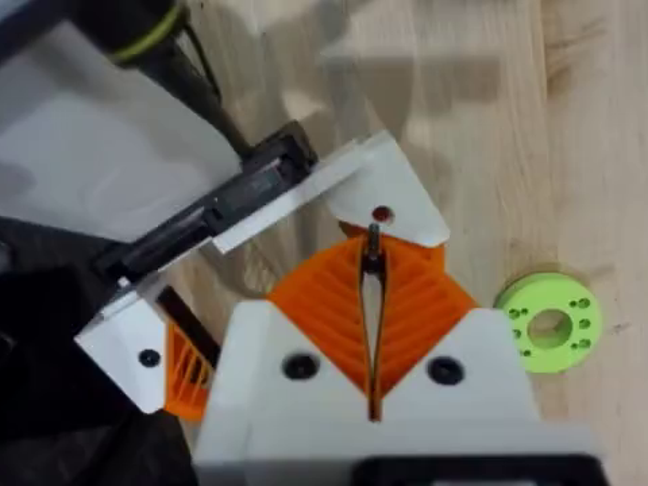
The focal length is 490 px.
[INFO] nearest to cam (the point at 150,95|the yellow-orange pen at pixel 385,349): not in frame
[INFO] camera range to the point at 589,420: 443 millimetres
[INFO] screw (x, y): 371,243
[INFO] depth reading for the point at 255,324: 152 millimetres
